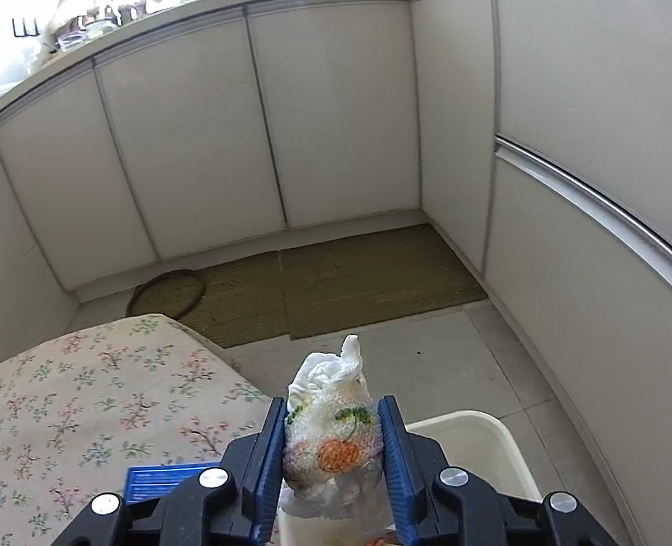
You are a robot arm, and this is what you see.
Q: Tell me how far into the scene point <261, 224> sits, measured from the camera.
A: 1029 millimetres
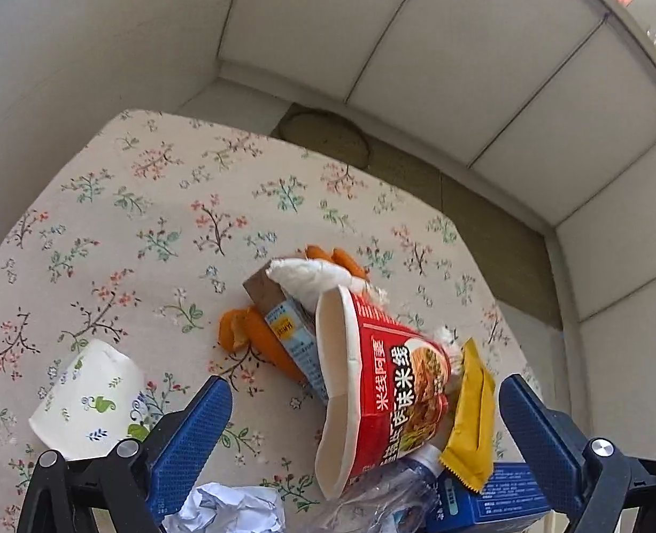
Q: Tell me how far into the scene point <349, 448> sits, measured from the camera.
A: 156 millimetres
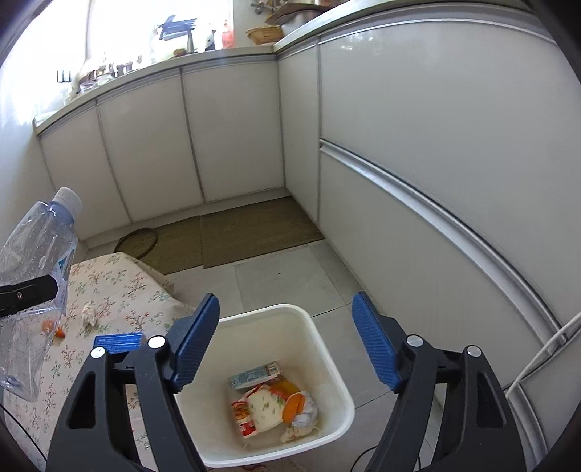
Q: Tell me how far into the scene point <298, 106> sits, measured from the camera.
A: 691 millimetres
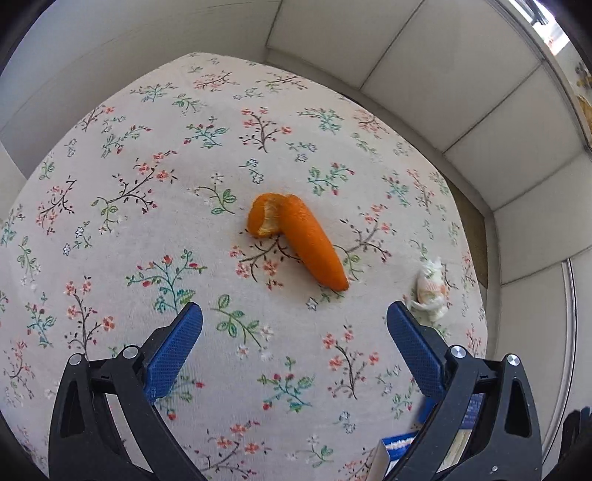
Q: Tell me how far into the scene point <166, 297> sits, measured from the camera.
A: 131 millimetres
